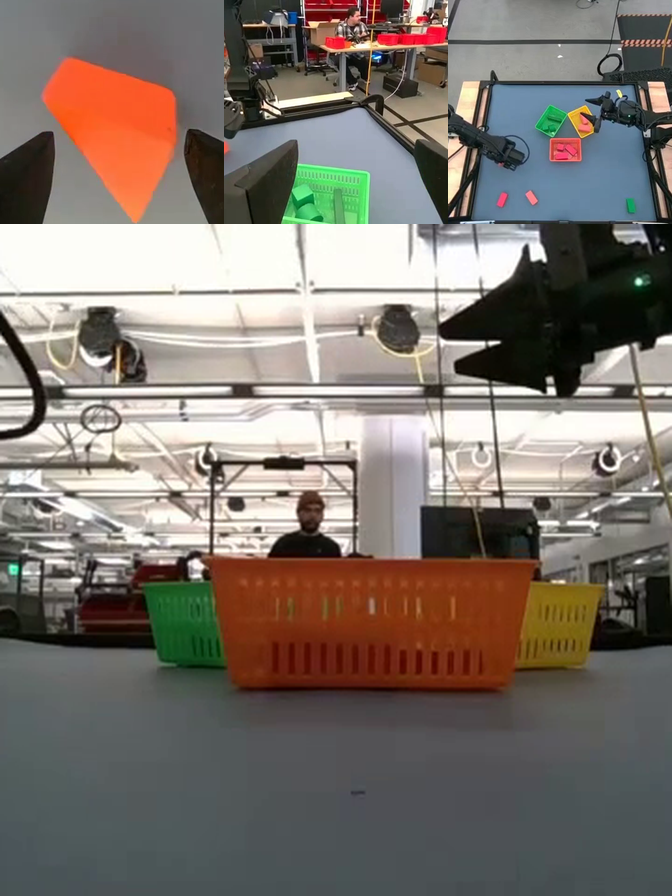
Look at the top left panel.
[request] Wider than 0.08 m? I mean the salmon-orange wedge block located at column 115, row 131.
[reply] No.
